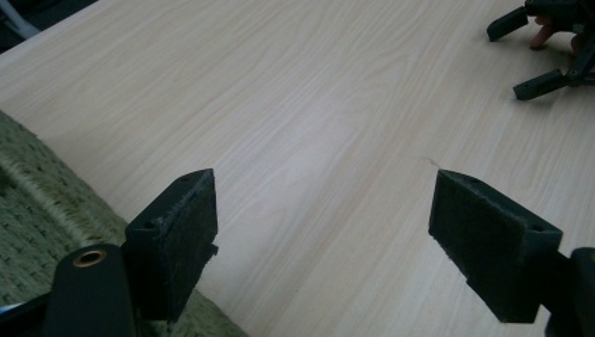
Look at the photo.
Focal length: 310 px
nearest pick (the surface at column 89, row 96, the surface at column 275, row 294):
The surface at column 275, row 294.
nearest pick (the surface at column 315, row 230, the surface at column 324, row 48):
The surface at column 315, row 230.
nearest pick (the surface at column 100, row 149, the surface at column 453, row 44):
The surface at column 100, row 149.
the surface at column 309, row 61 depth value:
0.349 m.
